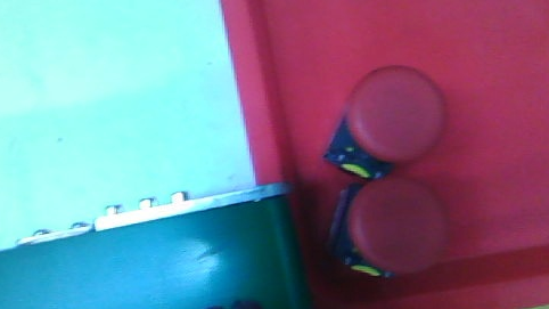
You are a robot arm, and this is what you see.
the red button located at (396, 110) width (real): 0.036 meters.
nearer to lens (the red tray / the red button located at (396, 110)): The red button.
